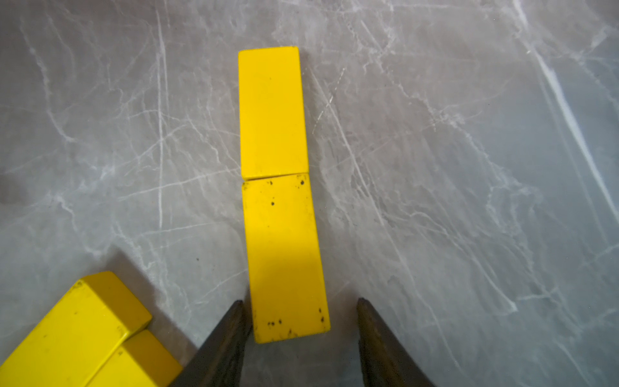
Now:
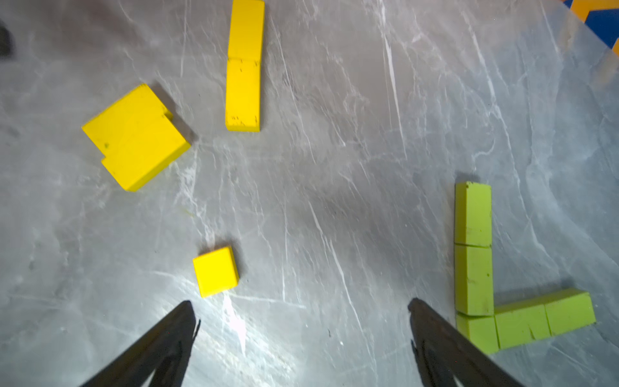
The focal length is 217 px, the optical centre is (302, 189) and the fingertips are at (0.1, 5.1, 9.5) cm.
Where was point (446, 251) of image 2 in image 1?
out of view
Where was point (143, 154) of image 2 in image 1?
out of view
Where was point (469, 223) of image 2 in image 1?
out of view
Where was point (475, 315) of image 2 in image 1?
out of view
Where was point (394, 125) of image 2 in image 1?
[613, 238]
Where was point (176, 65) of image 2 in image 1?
[150, 206]
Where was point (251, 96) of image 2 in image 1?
[303, 267]
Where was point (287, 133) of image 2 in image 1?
[383, 306]
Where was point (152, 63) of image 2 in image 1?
[106, 212]
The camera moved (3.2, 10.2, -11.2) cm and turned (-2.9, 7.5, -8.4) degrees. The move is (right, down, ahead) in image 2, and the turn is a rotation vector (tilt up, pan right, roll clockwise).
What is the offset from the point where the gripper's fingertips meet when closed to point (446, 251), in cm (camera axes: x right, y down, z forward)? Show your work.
Same point in image 1: out of view, so can't triangulate
Depth ≈ 22.9 cm
Right of the camera ≈ 15.2 cm
Down from the camera ≈ 6.1 cm
From the fingertips = (right, down, depth) − fingertips = (15.2, 6.1, 22.9) − (0.1, 5.1, 9.5) = (15.1, 1.0, 13.4) cm
Would the fingertips close on that exact spot? no
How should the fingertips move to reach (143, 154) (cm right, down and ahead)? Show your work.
Same point in image 1: out of view, so can't triangulate
Depth ≈ 18.1 cm
Right of the camera ≈ -13.3 cm
Down from the camera ≈ -2.7 cm
From the fingertips = (right, down, depth) − fingertips = (-13.3, -2.7, 18.1) − (0.1, 5.1, 9.5) = (-13.4, -7.8, 8.6) cm
Would the fingertips close on that exact spot? no
